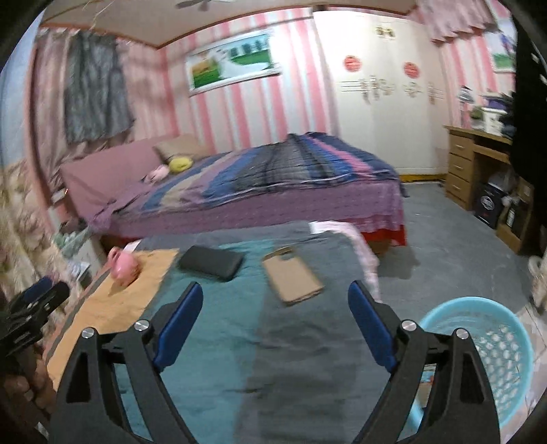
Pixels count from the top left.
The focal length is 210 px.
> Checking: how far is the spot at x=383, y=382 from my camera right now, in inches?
Approximately 6.6 in.
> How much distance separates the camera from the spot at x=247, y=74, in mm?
2330 mm, roughly.
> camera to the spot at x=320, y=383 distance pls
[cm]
Its depth is about 19.1 cm.
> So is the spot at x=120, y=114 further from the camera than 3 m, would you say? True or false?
false
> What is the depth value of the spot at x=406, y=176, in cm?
Its depth is about 212.1 cm.
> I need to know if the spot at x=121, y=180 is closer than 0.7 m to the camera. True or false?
false
